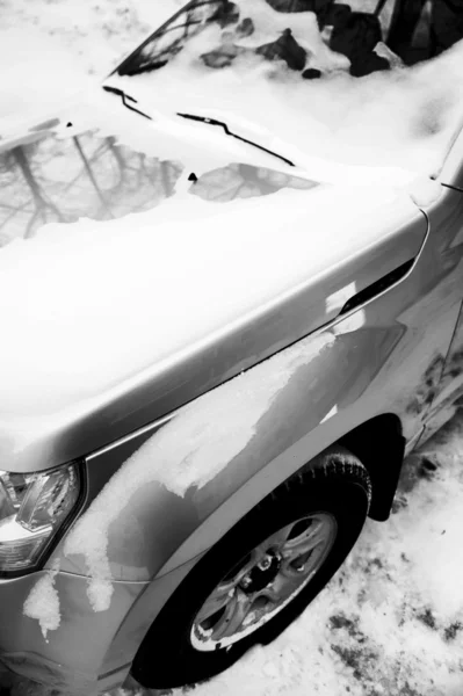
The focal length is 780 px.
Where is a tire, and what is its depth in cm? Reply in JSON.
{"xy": [238, 552], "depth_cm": 158.4}
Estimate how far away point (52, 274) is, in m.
1.589
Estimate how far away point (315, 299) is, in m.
1.571
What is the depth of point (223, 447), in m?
1.467
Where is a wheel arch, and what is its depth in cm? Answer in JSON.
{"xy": [253, 494], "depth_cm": 151.6}
